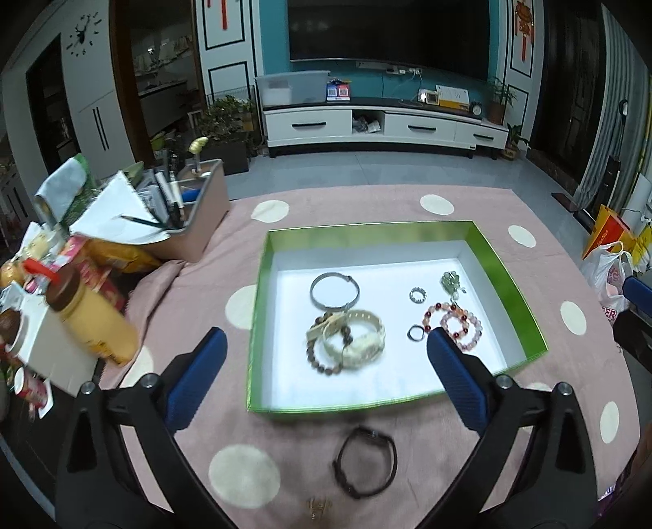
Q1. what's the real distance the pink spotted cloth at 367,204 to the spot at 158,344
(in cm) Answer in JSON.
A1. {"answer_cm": 41}

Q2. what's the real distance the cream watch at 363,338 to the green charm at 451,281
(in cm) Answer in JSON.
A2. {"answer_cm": 16}

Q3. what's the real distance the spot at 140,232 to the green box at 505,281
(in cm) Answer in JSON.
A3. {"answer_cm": 47}

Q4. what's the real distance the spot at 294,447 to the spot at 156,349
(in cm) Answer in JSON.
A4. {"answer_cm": 21}

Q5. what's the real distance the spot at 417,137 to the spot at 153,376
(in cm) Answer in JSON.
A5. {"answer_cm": 200}

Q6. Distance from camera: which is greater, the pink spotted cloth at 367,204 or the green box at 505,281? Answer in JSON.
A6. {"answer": "pink spotted cloth"}

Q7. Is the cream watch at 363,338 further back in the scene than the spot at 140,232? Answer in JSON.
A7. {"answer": false}

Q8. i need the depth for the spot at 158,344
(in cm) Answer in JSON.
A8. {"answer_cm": 26}

